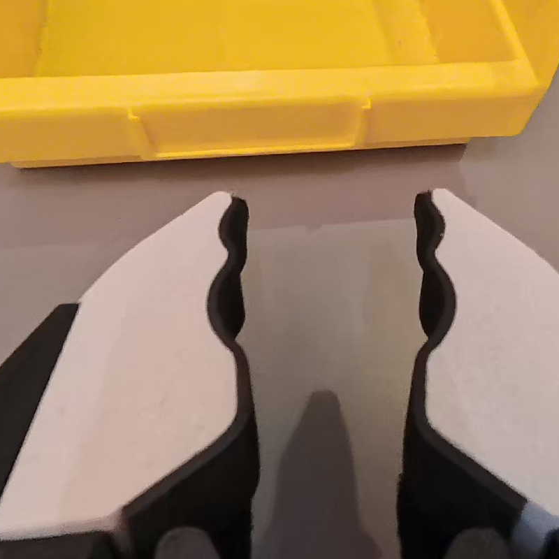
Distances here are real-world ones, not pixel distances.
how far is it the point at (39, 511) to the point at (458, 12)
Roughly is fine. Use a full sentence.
Going straight from the point at (39, 511) to the point at (458, 12) covers 24 cm.
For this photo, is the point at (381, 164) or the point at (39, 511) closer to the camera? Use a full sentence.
For the point at (381, 164) versus the point at (39, 511), closer to the camera is the point at (39, 511).
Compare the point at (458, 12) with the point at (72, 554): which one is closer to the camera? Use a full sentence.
Depth-wise, of the point at (458, 12) and the point at (72, 554), the nearer is the point at (72, 554).
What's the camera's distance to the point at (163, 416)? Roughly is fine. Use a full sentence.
The depth of the point at (163, 416) is 8 cm.
